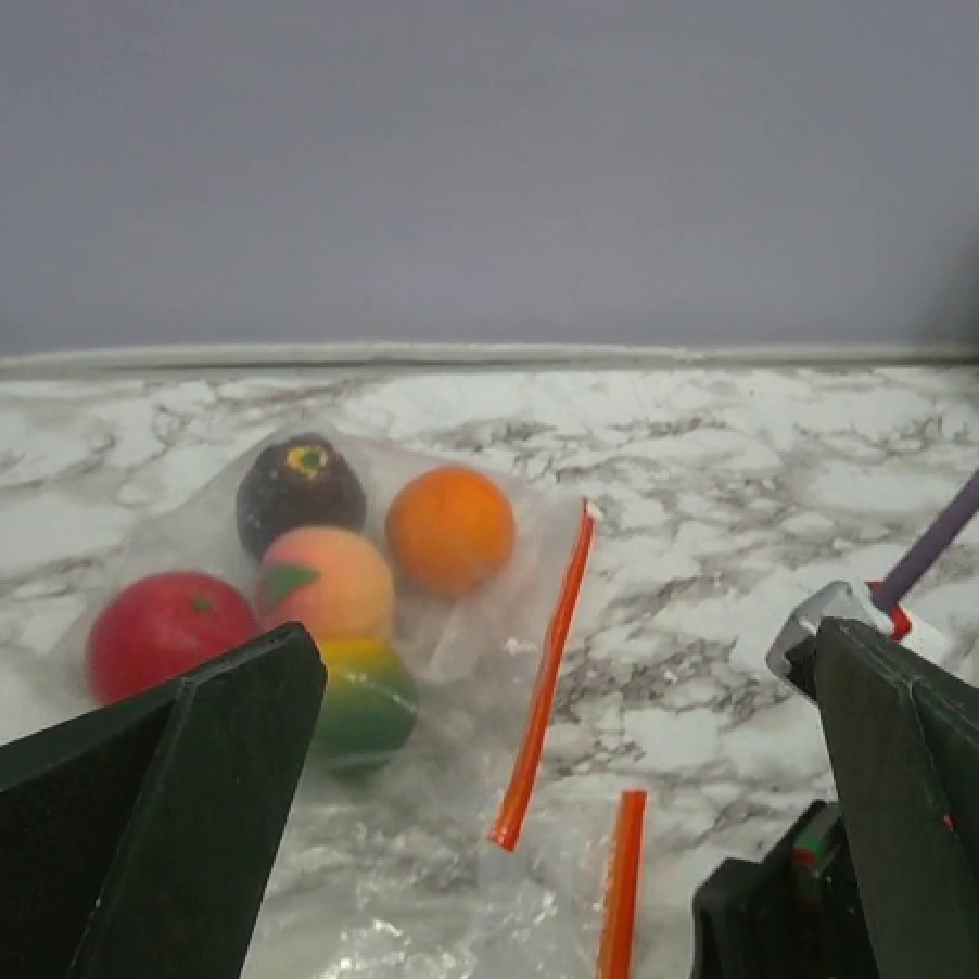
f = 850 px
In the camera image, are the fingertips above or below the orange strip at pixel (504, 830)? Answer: Above
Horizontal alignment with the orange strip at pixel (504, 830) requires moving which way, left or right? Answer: Left
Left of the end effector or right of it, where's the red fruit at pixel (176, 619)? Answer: Left
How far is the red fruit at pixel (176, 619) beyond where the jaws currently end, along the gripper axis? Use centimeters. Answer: 14.9 cm
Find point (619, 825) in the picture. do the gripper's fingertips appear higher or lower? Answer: Higher
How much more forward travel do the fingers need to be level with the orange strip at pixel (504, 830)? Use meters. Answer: 0.053 m
